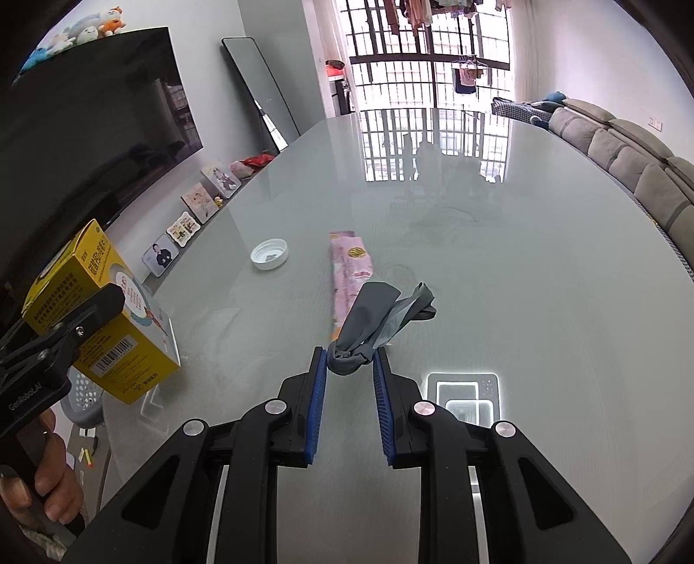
sensor-to-point 292,470 distance: 139 mm.
point 456,97 z distance from camera: 2652 mm.
point 388,520 camera distance: 110 mm.
nearest pick (point 505,276, point 253,284): Point 505,276.
point-to-point distance point 233,460–point 292,470: 112 mm.
viewer distance to point 233,460: 52 mm.
point 496,369 range from camera: 163 mm.
point 496,369 / point 505,276 distance: 99 mm.
